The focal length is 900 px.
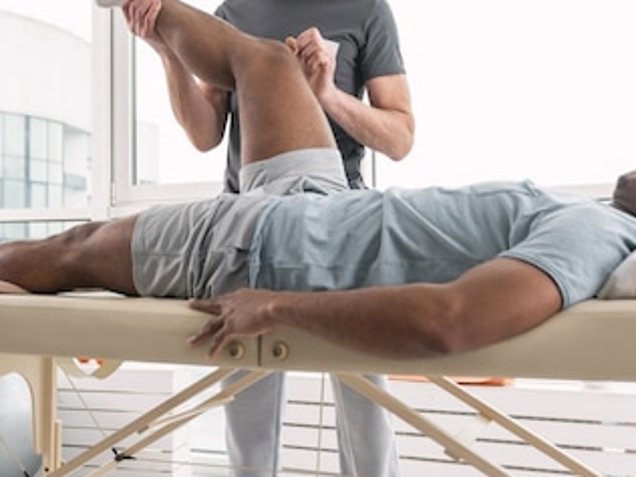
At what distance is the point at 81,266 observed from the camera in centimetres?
134

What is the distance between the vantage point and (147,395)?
2.56 metres

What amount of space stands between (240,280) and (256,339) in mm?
155

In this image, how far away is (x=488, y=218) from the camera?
3.89ft

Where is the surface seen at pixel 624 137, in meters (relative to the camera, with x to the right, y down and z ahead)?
(0.83, -0.27, 2.54)

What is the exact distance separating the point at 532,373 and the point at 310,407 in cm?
150

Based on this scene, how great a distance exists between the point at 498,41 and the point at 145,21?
142 centimetres

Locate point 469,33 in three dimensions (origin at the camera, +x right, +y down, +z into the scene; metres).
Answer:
(0.44, -0.60, 2.69)

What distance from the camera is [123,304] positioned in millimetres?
1136

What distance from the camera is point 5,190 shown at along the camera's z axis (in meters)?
3.18

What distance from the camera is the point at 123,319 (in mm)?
1110

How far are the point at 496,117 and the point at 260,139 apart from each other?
137 cm

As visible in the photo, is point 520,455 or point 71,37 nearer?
point 520,455

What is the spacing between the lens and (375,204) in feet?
3.98

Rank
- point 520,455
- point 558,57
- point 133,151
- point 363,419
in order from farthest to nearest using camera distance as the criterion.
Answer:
1. point 133,151
2. point 558,57
3. point 520,455
4. point 363,419

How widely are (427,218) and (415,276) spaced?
0.08m

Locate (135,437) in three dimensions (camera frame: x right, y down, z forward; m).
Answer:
(-0.53, 0.58, 2.56)

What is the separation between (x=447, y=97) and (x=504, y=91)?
6.3 inches

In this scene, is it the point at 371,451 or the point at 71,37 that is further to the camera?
the point at 71,37

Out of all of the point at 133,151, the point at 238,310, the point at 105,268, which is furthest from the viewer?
the point at 133,151

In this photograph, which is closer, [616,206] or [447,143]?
[616,206]

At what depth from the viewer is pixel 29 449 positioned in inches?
92.2

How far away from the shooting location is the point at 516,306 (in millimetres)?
929
